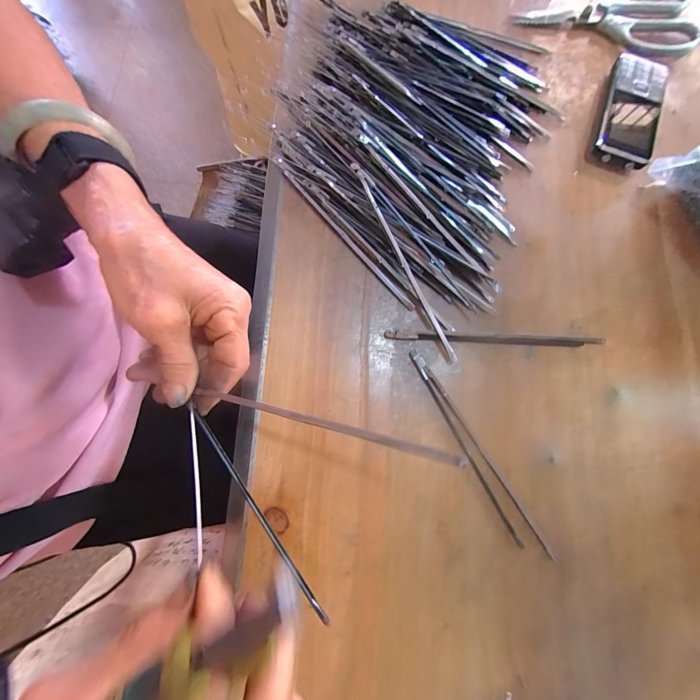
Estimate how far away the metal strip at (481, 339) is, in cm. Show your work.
Edge pixels: (383, 334), (604, 343)
Actual size ~ 19.1 cm
Size in the image = sqrt((604 - 383)**2 + (343 - 334)**2) = 221 px
Focal length ~ 310 px
Distance from the camera = focal length * actual size / size in the image = 310 * 19.1 / 221 = 26.8 cm
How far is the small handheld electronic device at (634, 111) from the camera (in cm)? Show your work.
Edge pixels: (645, 58), (617, 167)
Actual size ~ 11.3 cm
Size in the image = sqrt((645 - 617)**2 + (167 - 58)**2) = 113 px
Distance from the camera = focal length * actual size / size in the image = 310 * 11.3 / 113 = 31.0 cm
